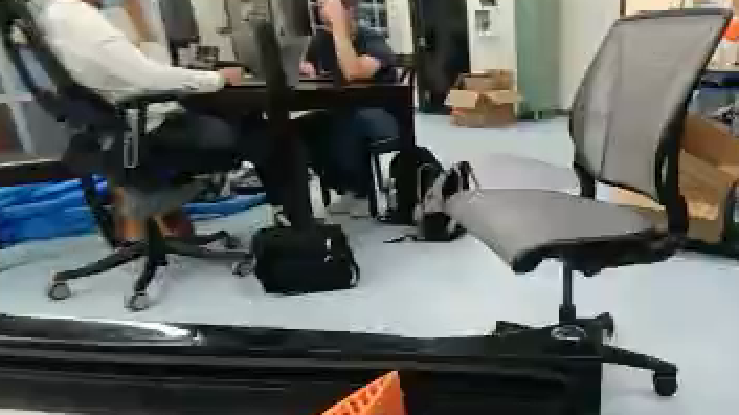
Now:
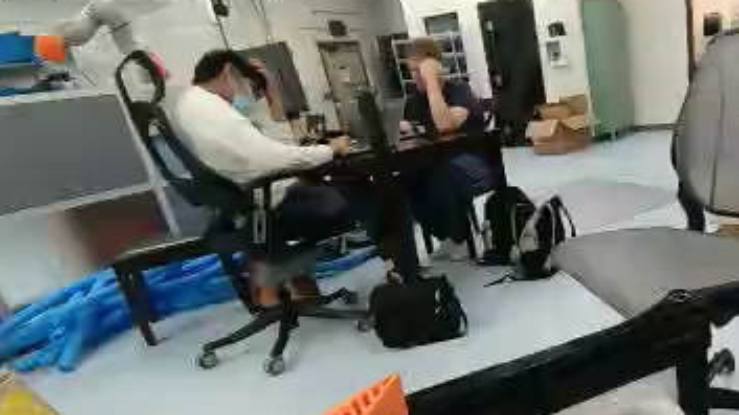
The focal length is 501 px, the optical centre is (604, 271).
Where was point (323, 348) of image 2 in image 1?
[194, 289]
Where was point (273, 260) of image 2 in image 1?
[142, 189]
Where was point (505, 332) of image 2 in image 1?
[403, 289]
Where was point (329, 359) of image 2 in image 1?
[201, 300]
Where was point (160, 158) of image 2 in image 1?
[21, 65]
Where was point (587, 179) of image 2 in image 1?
[504, 153]
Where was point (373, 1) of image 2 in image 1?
out of view
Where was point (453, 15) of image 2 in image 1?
out of view
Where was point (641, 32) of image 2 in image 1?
[573, 16]
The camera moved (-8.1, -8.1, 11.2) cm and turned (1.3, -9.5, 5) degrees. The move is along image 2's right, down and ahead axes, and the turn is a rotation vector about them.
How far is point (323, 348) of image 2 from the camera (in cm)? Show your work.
Same point in image 1: (194, 289)
Lens distortion: small
With the camera's turn undone = (194, 289) rotated by (-1.3, 9.5, -5) degrees = (320, 326)
Parallax in y = 326 - 348 = -22 px
Pixels from centre = 326 - 271 = 55 px
Depth = (focal length * move down - pixels from centre * move ahead) / parallax = (501 * (-8.1) - 55 * 11.2) / (-22) = (-4058.1 - 616) / (-22) = -4674.1 / (-22) = 212.5 cm
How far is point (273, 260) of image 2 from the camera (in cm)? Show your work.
Same point in image 1: (142, 189)
Lens distortion: small
With the camera's turn undone = (142, 189) rotated by (-1.3, 9.5, -5) degrees = (273, 242)
Parallax in y = 242 - 260 = -18 px
Pixels from centre = 242 - 271 = -29 px
Depth = (focal length * move down - pixels from centre * move ahead) / parallax = (501 * (-8.1) - (-29) * 11.2) / (-18) = (-4058.1 - (-324.8)) / (-18) = -3733.3 / (-18) = 207.4 cm
